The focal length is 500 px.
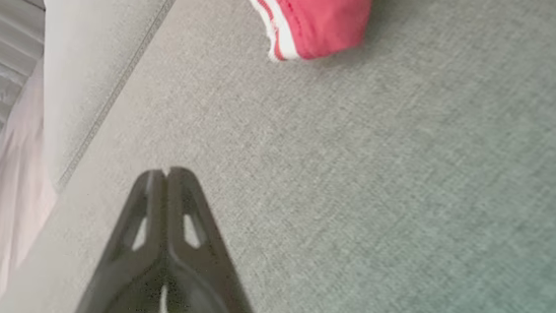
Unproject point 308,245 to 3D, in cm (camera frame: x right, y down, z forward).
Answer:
(1.0, 3.0, 17.8)

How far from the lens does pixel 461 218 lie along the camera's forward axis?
148mm

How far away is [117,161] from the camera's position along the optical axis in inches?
12.86

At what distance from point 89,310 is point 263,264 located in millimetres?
126

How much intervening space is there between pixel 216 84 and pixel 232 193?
7.3cm

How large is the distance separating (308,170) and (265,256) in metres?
0.036

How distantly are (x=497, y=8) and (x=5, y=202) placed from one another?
9.135 ft

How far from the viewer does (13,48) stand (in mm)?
3461

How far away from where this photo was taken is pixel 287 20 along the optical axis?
0.200 metres

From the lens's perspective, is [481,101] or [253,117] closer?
[481,101]

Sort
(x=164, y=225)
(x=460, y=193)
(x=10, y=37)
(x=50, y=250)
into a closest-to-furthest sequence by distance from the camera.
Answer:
(x=164, y=225)
(x=460, y=193)
(x=50, y=250)
(x=10, y=37)

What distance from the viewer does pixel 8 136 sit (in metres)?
3.200

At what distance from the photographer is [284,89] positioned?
22.0cm

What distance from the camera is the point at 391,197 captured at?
16.4 cm

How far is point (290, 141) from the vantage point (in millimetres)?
204

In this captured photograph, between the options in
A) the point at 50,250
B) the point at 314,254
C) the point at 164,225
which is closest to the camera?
the point at 164,225

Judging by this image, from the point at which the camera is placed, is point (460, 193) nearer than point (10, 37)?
Yes

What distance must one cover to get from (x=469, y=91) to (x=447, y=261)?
0.050 metres

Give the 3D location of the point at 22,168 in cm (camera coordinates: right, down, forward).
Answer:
(-133.2, 6.5, 241.6)

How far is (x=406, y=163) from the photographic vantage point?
166 mm

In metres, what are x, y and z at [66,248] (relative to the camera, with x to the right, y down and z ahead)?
(-0.149, 0.066, 0.334)

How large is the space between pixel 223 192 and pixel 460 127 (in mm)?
101

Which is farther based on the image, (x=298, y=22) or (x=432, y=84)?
(x=298, y=22)
